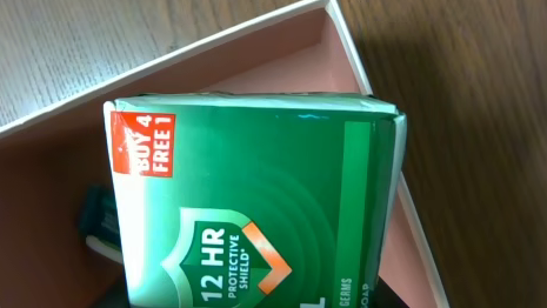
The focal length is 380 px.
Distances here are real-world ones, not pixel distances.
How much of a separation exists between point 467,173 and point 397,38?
8.8cm

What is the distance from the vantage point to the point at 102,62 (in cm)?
23.9

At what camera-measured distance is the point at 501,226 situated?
0.750ft

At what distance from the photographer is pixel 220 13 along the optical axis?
230 millimetres

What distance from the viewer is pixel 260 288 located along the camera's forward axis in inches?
2.60

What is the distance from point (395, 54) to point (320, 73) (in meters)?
0.044

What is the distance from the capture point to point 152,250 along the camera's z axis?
66 mm

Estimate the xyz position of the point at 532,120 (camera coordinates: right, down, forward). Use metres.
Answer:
(0.145, -0.019, 0.222)

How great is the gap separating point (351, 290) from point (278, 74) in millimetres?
174

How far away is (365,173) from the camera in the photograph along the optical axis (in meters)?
0.062

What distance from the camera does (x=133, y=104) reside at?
6.3cm

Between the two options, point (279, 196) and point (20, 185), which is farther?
point (20, 185)

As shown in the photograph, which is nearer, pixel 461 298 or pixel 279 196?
pixel 279 196

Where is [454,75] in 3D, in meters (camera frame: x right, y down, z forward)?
(0.103, -0.045, 0.222)

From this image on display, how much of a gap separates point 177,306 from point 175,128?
3.2 centimetres

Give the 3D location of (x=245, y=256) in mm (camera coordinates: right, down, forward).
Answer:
(-5, 18, 65)

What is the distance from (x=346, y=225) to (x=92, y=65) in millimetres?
228

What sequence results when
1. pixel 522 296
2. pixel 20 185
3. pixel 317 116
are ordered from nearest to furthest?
pixel 317 116 < pixel 20 185 < pixel 522 296

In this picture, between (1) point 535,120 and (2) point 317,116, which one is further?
(1) point 535,120

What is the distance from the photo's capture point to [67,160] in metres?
0.246

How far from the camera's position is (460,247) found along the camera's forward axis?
9.11 inches

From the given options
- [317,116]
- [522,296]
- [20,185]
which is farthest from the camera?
[522,296]
